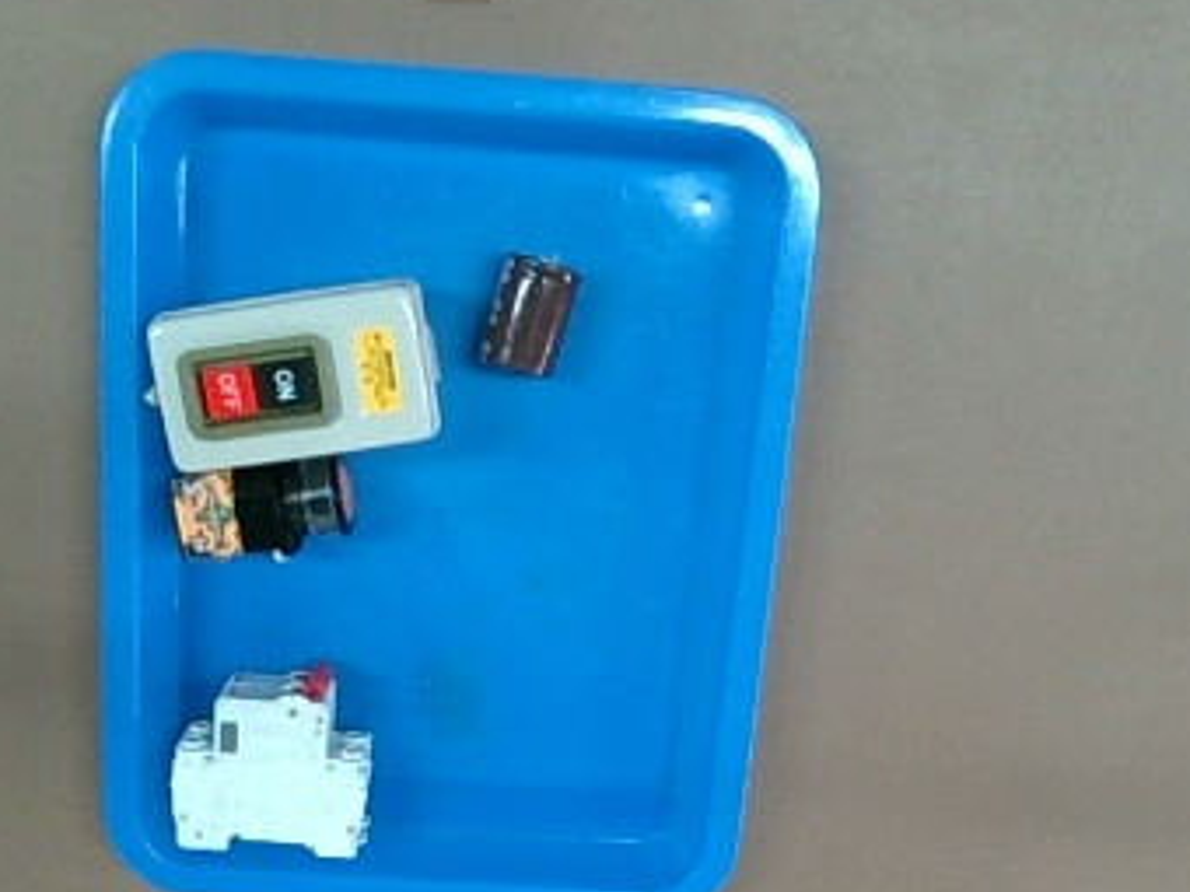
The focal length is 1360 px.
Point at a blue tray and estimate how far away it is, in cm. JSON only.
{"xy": [544, 599], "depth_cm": 56.8}
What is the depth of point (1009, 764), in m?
0.59
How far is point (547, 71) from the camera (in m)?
0.51
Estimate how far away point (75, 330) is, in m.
0.53
